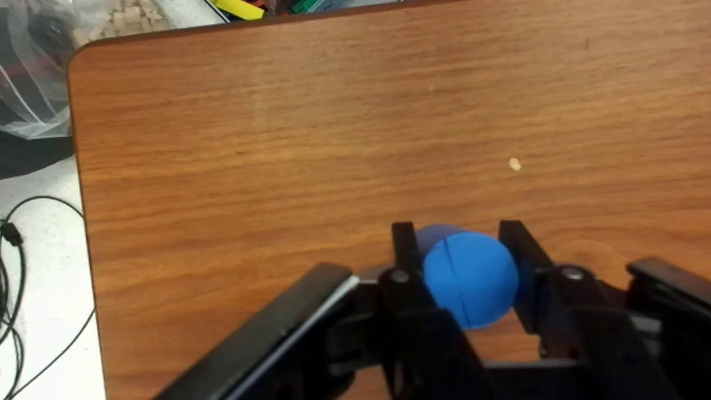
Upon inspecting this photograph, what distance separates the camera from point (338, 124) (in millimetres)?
221

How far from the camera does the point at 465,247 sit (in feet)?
0.475

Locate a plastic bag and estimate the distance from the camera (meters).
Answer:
(30,61), 0.860 meters

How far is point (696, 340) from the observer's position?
10.3 centimetres

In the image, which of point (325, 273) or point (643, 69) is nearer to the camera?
point (325, 273)

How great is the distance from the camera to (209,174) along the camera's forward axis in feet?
0.743

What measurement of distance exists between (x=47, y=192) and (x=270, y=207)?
1.087 meters

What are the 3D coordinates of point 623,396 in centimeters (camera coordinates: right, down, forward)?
(4.2, 3.1, 7.5)

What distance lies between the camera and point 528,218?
8.51 inches

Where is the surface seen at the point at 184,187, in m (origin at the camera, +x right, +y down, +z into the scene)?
(-0.078, -0.006, 0.228)

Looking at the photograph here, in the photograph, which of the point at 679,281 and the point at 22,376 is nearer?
the point at 679,281

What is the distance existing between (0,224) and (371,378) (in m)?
1.180

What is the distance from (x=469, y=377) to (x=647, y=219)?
17.4cm

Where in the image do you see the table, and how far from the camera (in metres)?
[289, 127], 0.222 metres

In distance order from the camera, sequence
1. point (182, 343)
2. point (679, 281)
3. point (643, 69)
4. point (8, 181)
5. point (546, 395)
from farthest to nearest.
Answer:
1. point (8, 181)
2. point (182, 343)
3. point (643, 69)
4. point (679, 281)
5. point (546, 395)

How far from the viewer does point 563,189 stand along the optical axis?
215 millimetres

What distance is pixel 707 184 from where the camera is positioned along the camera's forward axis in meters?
0.210

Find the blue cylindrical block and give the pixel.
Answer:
[471,280]

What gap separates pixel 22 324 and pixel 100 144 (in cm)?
112.1

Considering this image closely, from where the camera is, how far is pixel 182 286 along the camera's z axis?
0.230 m
